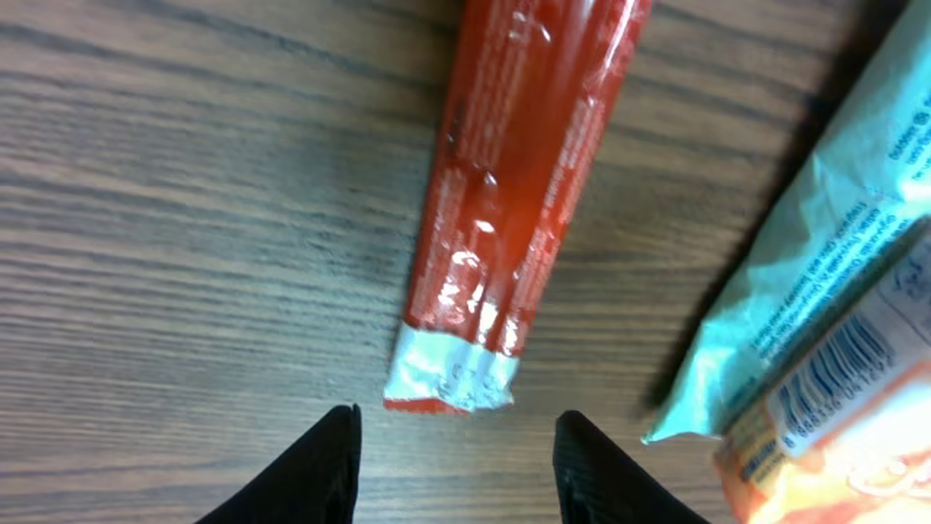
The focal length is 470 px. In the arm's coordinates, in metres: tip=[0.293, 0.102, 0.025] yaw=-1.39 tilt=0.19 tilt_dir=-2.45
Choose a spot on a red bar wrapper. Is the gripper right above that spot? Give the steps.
Red bar wrapper: at (544, 48)
Spot straight below the gripper: (452, 358)
Offset right in the image: about 0.016 m
Offset up in the image: about 0.067 m
Image right, in the arm's axes = (cos(yaw), sin(yaw)) = (cos(-1.39), sin(-1.39)) = (0.180, -0.984)
Image up, in the arm's axes = (-sin(yaw), cos(yaw)) = (0.984, 0.180)
Move = offset right * image right + offset up * image up = 0.016 * (0.180, -0.984) + 0.067 * (0.984, 0.180) = (0.069, -0.004) m
Goal = tip + move = (0.293, 0.102) + (0.069, -0.004) = (0.362, 0.098) m
Length of the move = sqrt(0.069^2 + (-0.004)^2) = 0.069 m
Lined up (within 0.02 m)? 0.069 >= 0.02, so no
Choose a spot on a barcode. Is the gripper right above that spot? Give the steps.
Barcode: at (841, 371)
Spot straight below the gripper: (452, 358)
Offset right in the image: about 0.082 m
Offset up in the image: about 0.007 m, after correcting for the viewing angle (in raw pixels, the point is below the landing spot)
Image right, in the arm's axes = (cos(yaw), sin(yaw)) = (cos(-1.39), sin(-1.39)) = (0.180, -0.984)
Image up, in the arm's axes = (-sin(yaw), cos(yaw)) = (0.984, 0.180)
Move = offset right * image right + offset up * image up = 0.082 * (0.180, -0.984) + 0.007 * (0.984, 0.180) = (0.022, -0.079) m
Goal = tip + move = (0.293, 0.102) + (0.022, -0.079) = (0.315, 0.023) m
Length of the move = sqrt(0.022^2 + (-0.079)^2) = 0.082 m
Lined up (within 0.02 m)? 0.082 >= 0.02, so no
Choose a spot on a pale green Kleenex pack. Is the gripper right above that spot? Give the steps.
Pale green Kleenex pack: at (851, 204)
Spot straight below the gripper: (452, 358)
Offset right in the image: about 0.077 m
Offset up in the image: about 0.041 m
Image right, in the arm's axes = (cos(yaw), sin(yaw)) = (cos(-1.39), sin(-1.39)) = (0.180, -0.984)
Image up, in the arm's axes = (-sin(yaw), cos(yaw)) = (0.984, 0.180)
Move = offset right * image right + offset up * image up = 0.077 * (0.180, -0.984) + 0.041 * (0.984, 0.180) = (0.054, -0.068) m
Goal = tip + move = (0.293, 0.102) + (0.054, -0.068) = (0.347, 0.034) m
Length of the move = sqrt(0.054^2 + (-0.068)^2) = 0.087 m
Lined up (within 0.02 m)? 0.087 >= 0.02, so no
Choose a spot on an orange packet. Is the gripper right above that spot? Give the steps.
Orange packet: at (822, 459)
Spot straight below the gripper: (452, 358)
Offset right in the image: about 0.083 m
Offset up in the image: about -0.014 m
Image right, in the arm's axes = (cos(yaw), sin(yaw)) = (cos(-1.39), sin(-1.39)) = (0.180, -0.984)
Image up, in the arm's axes = (-sin(yaw), cos(yaw)) = (0.984, 0.180)
Move = offset right * image right + offset up * image up = 0.083 * (0.180, -0.984) + (-0.014) * (0.984, 0.180) = (0.001, -0.084) m
Goal = tip + move = (0.293, 0.102) + (0.001, -0.084) = (0.294, 0.018) m
Length of the move = sqrt(0.001^2 + (-0.084)^2) = 0.084 m
Lined up (within 0.02 m)? 0.084 >= 0.02, so no
